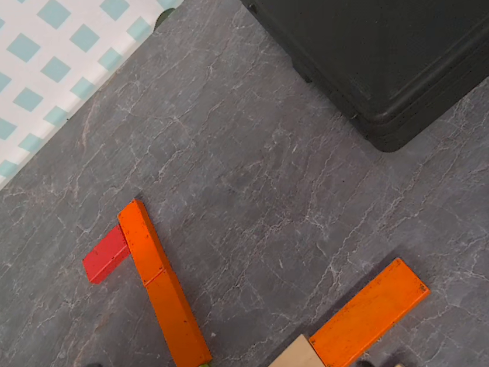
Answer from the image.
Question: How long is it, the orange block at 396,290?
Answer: 90 mm

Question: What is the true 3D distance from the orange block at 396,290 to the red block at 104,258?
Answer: 298 mm

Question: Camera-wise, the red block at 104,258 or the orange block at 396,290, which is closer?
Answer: the orange block

